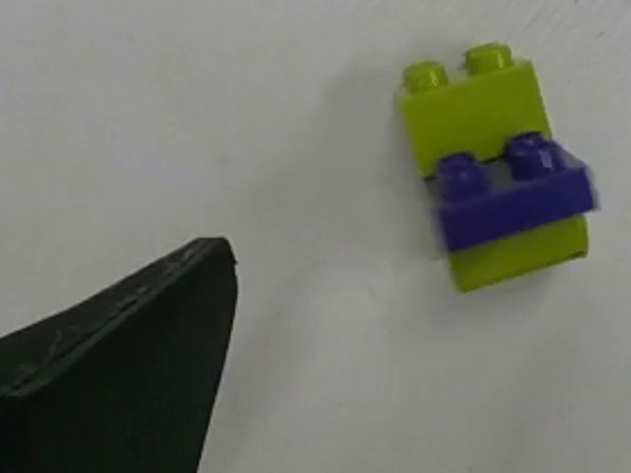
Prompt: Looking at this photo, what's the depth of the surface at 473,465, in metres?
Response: 0.249 metres

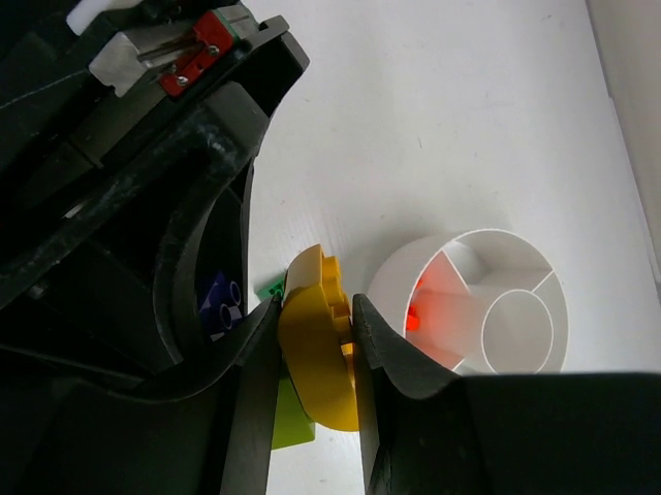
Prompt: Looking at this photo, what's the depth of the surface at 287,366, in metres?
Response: 0.134 metres

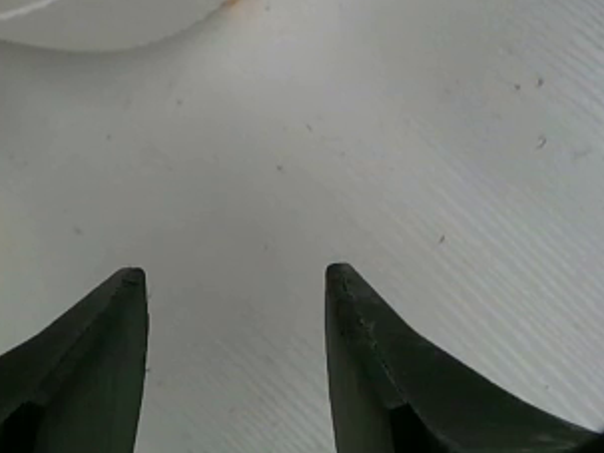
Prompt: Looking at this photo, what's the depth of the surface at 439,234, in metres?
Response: 0.263 metres

